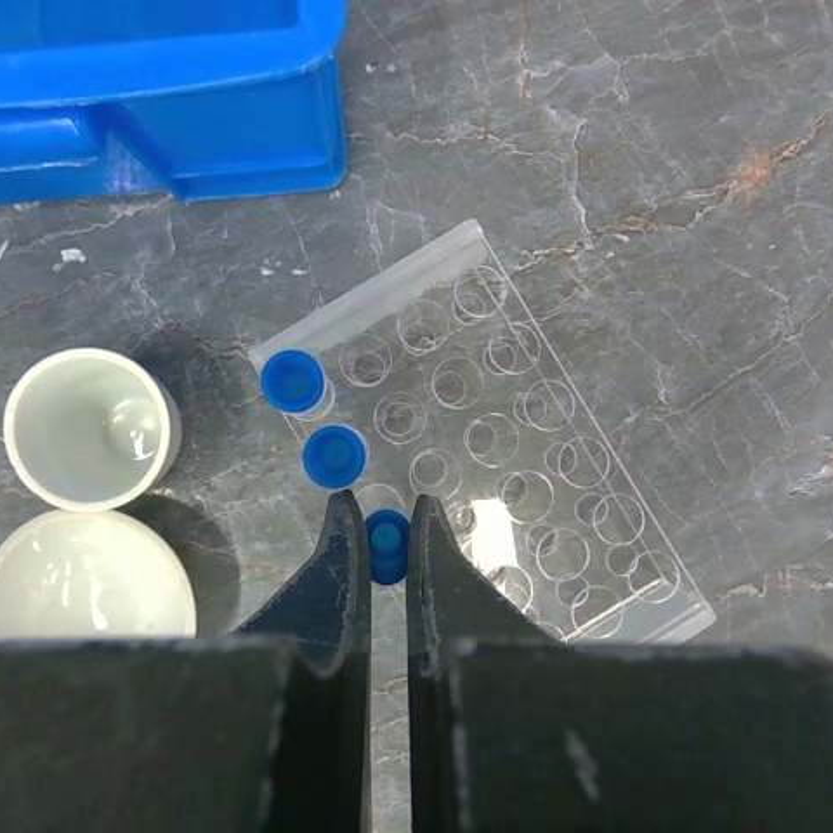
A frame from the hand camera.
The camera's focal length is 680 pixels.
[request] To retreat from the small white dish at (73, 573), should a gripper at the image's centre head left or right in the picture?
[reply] right
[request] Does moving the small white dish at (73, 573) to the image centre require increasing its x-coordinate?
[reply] yes
